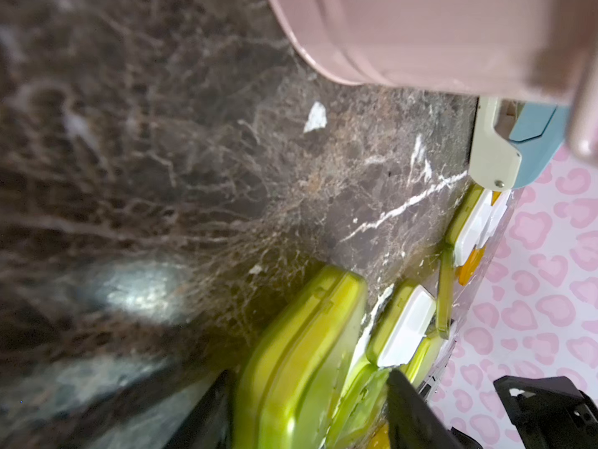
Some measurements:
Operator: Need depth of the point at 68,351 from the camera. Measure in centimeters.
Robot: about 6.5 cm
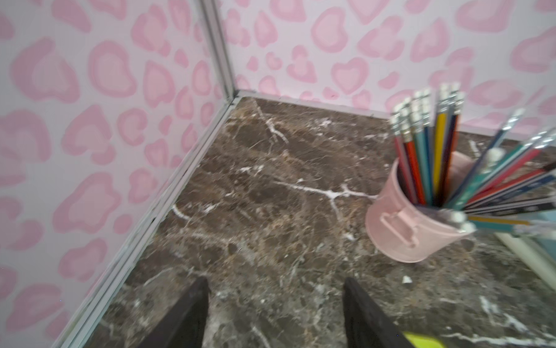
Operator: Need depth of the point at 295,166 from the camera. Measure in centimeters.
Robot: about 38.3 cm
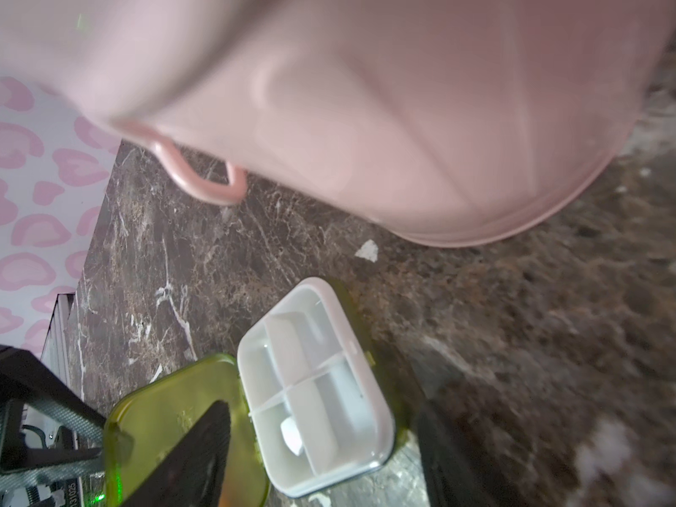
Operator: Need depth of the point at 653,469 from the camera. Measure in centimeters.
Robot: about 7.1 cm
